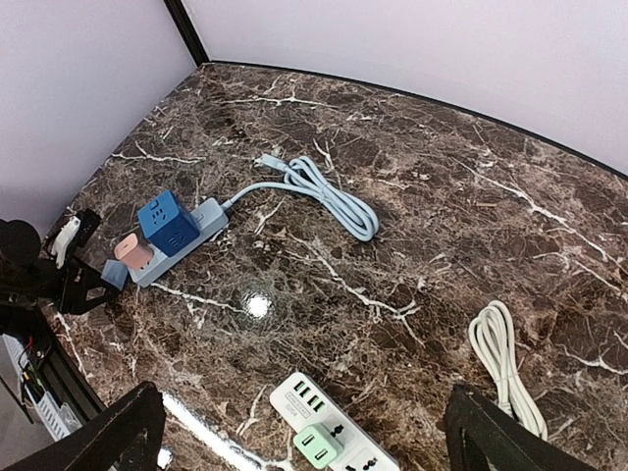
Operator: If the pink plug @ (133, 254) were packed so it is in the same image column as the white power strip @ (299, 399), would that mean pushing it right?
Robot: yes
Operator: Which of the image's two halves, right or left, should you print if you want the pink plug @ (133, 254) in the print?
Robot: left
